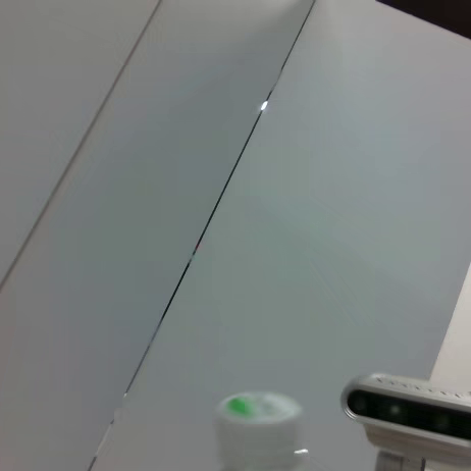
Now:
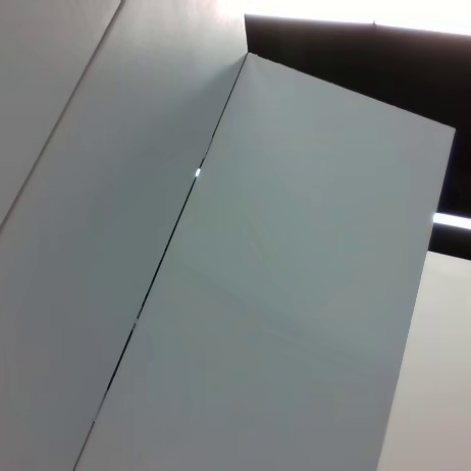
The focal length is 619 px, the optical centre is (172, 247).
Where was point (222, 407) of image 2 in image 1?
[272, 338]
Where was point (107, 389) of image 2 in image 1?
[163, 314]
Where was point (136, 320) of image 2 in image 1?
[193, 251]
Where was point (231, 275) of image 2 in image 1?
[290, 214]
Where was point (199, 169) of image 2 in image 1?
[265, 102]
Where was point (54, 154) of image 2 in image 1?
[126, 85]
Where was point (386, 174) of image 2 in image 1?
[459, 119]
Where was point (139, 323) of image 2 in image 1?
[196, 255]
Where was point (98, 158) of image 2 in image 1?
[167, 91]
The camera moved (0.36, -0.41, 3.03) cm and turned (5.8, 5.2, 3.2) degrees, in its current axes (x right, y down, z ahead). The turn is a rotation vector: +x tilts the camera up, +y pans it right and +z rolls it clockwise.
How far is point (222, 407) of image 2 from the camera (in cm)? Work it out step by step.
Match in image 1: (272, 338)
Lens distortion: small
Corrected for the turn = (272, 338) rotated by (-5.8, -5.2, -3.2) degrees = (223, 398)
Disparity in y = 398 − 407 = -9 px, too small to triangulate
Depth by eye ≈ 89.8 cm
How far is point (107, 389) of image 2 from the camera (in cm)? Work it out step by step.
Match in image 1: (163, 314)
Lens distortion: small
Corrected for the turn = (163, 314) rotated by (-5.8, -5.2, -3.2) degrees = (112, 381)
Disparity in y = 381 − 389 = -8 px, too small to triangulate
Depth by eye ≈ 89.6 cm
